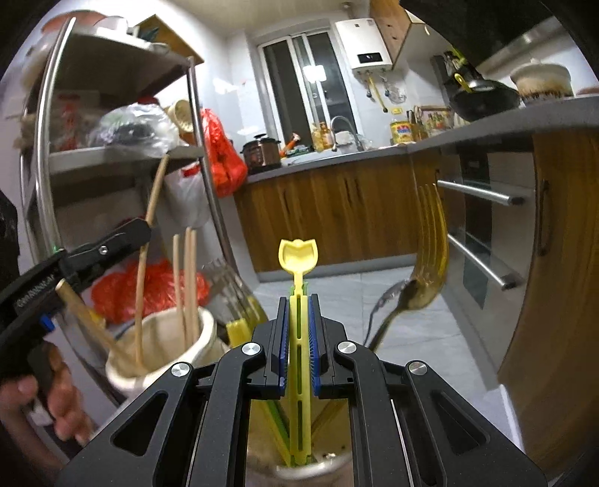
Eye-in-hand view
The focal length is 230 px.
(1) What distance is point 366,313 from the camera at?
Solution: 1.11 meters.
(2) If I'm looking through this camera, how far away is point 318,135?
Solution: 1.83 meters.
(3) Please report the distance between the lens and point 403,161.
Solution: 1.23 meters.
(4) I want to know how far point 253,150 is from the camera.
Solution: 1.51 meters.
